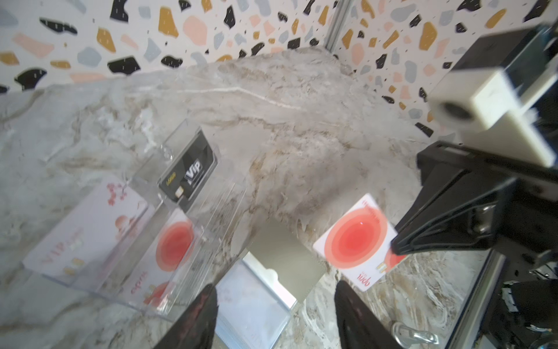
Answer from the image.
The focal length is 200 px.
Question: I need to know which of the white-pinkish card at (353, 245) and the black card at (192, 167) is closer to the gripper fingertips.
Answer: the white-pinkish card

